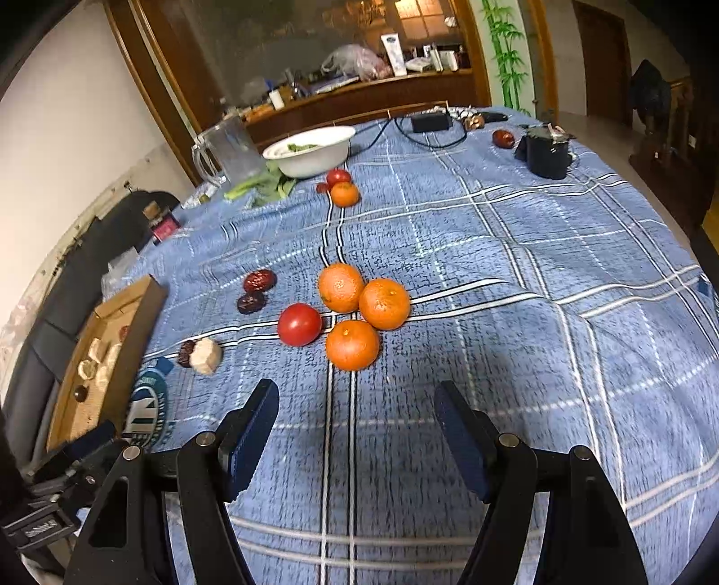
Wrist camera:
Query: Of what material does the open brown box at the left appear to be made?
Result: The open brown box appears to be made of cardboard.
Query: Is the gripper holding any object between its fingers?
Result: No, it is not.
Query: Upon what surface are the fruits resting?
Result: A table covered with a blue cloth
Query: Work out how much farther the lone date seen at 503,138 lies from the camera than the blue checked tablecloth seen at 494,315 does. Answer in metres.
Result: About 0.14m.
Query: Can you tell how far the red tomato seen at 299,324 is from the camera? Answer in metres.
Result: About 0.19m.
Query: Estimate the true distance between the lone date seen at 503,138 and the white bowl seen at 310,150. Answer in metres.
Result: About 0.28m.
